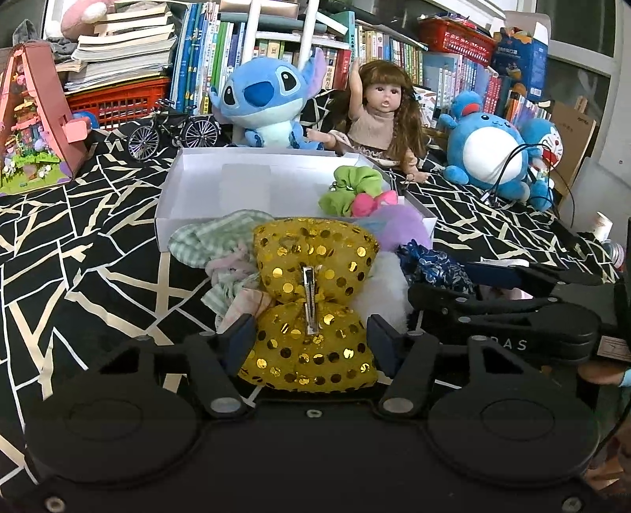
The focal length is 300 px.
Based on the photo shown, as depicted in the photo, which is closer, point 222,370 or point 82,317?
point 222,370

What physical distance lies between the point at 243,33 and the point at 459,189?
54.6 centimetres

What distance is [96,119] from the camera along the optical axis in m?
0.407

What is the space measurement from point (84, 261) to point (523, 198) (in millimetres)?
832

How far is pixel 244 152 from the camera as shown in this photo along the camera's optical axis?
0.437 m

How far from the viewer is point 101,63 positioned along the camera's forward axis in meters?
0.346

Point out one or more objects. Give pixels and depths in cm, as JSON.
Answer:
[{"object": "round blue plush", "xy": [489, 150], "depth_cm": 53.4}, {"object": "green checked cloth", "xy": [213, 237], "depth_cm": 19.4}, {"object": "white box", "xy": [245, 174], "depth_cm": 28.6}, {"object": "blue Stitch plush", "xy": [256, 103], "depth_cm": 41.6}, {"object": "miniature bicycle", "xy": [174, 130], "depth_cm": 46.4}, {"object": "black patterned cloth", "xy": [99, 245], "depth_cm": 23.6}]

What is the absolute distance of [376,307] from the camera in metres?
0.196

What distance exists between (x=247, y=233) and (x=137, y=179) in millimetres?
286

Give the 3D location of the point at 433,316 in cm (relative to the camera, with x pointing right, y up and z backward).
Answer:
(7.9, -4.4, -17.9)

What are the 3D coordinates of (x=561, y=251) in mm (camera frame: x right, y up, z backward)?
(485, -4, -424)

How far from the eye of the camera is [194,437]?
4.5 centimetres

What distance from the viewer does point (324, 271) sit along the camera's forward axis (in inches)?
6.60

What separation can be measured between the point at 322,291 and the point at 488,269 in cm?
15.1

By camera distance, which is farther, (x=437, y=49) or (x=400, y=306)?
(x=437, y=49)

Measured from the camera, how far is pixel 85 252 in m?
0.225

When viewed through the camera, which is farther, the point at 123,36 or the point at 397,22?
the point at 397,22

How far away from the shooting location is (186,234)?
0.197 meters
